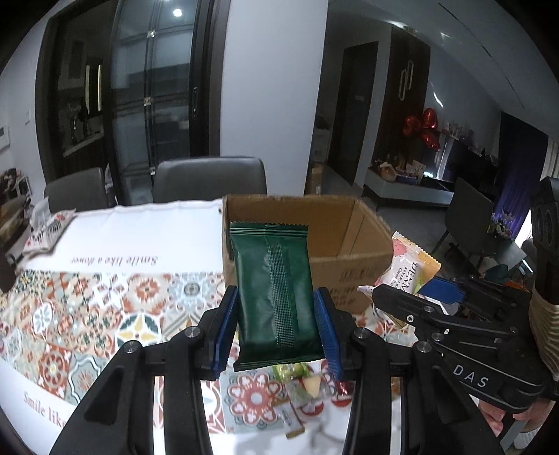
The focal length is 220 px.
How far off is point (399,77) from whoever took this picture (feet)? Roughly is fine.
5
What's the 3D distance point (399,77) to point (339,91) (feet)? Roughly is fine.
4
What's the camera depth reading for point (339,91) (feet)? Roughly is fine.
9
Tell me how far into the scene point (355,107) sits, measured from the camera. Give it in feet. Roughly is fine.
8
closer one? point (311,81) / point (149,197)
point (311,81)
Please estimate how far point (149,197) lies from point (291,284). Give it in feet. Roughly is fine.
5
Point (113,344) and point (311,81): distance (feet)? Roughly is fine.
5
